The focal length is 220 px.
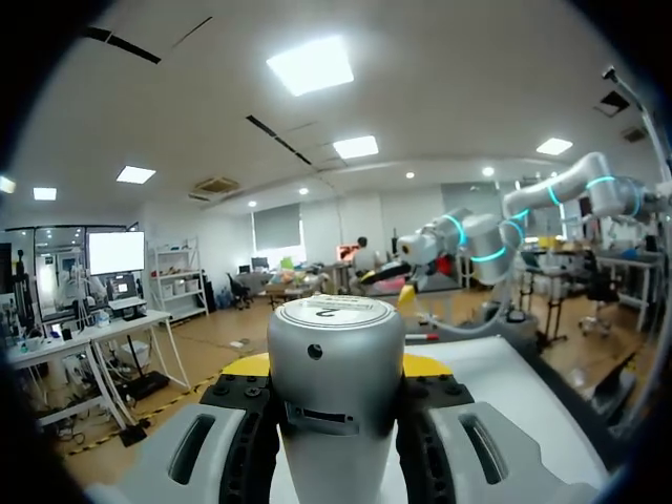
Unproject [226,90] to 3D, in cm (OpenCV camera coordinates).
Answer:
(-105.6, -155.3, 139.3)

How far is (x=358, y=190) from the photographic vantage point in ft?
16.990

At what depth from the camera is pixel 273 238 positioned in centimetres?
554.8

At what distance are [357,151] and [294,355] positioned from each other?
11.671 feet

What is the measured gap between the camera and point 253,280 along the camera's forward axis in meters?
5.288

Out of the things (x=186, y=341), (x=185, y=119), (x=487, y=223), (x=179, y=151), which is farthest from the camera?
(x=186, y=341)

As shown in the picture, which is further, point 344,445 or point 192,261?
point 192,261

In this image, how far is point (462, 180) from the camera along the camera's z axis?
4.484 metres

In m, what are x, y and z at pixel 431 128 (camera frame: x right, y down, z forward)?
(1.244, -1.820, 2.518)

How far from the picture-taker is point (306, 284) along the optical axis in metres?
2.413

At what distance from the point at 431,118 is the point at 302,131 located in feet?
5.437

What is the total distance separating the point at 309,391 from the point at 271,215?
5885 mm

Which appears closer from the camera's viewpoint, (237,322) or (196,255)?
(237,322)

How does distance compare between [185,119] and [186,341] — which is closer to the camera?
[185,119]

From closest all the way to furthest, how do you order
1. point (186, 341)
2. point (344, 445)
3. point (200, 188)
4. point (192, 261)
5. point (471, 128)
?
point (344, 445) → point (471, 128) → point (186, 341) → point (200, 188) → point (192, 261)

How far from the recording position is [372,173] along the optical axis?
408.6 centimetres

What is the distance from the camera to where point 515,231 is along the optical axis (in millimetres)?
528

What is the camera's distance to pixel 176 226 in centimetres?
395.2

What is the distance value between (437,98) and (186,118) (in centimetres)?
271.5

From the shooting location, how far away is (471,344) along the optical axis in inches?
22.27

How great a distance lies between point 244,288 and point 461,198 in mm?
5591

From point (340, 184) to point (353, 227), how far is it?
1124 mm

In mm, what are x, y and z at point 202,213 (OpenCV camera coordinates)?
(-3418, -1132, 4621)
